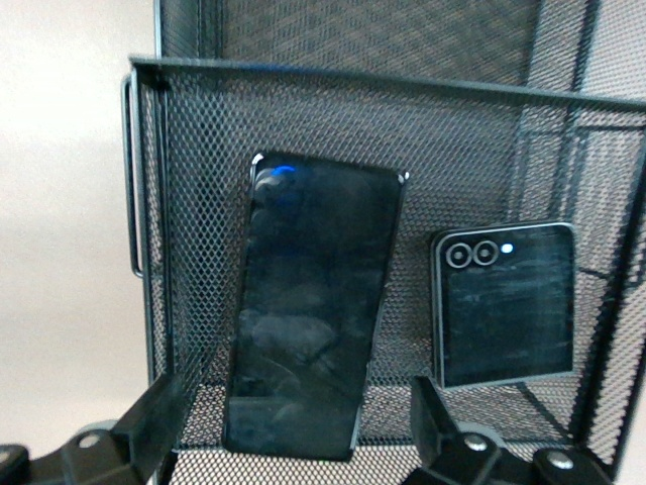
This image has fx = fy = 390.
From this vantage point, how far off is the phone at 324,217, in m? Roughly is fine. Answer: The camera is 0.18 m from the phone at 324,217.
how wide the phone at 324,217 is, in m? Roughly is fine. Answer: Maybe 0.07 m.
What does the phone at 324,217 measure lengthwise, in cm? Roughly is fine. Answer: Maybe 15 cm.
